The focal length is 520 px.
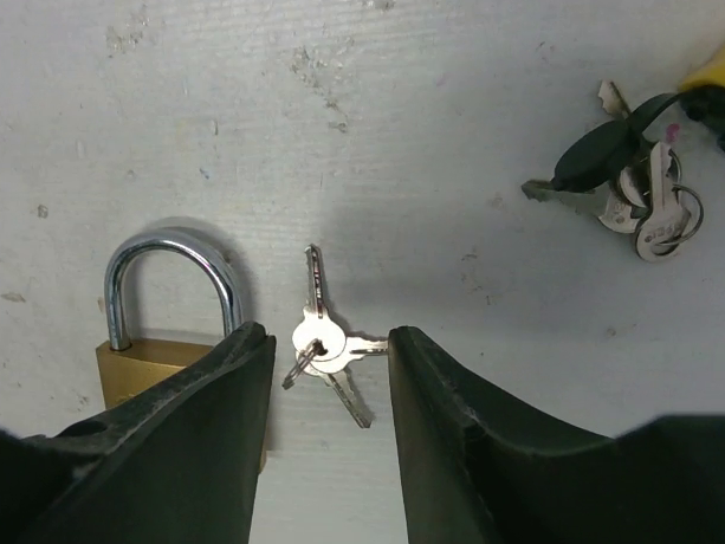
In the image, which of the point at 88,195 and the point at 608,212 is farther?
the point at 88,195

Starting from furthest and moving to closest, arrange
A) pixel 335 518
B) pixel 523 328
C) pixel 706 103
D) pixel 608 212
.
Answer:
pixel 335 518 > pixel 523 328 > pixel 608 212 > pixel 706 103

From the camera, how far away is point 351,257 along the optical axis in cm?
18.2

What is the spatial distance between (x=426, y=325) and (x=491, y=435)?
12.2cm

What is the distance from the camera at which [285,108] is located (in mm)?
166

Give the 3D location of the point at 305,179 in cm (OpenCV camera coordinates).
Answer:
(-1.9, -3.2, 17.4)

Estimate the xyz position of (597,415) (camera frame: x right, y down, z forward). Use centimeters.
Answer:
(8.6, 5.2, 19.1)

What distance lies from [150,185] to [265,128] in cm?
4.9

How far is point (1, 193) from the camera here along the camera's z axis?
0.192 m

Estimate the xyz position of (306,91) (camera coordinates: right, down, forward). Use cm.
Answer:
(-1.8, -5.8, 16.3)

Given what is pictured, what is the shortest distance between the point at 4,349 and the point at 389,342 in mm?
182

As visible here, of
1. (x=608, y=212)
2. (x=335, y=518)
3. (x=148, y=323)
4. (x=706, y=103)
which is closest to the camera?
(x=706, y=103)

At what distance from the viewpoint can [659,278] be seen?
0.556ft

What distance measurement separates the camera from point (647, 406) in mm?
187

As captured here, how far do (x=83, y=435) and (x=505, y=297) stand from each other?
0.469 ft

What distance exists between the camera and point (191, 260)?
184mm

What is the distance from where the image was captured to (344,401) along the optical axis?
20.2cm

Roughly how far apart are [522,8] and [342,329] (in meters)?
0.119

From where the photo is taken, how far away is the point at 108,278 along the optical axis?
18.8 cm

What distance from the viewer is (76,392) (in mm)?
223

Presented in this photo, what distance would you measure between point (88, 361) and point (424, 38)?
0.186m

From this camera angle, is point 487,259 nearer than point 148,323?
Yes

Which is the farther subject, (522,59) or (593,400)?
(593,400)
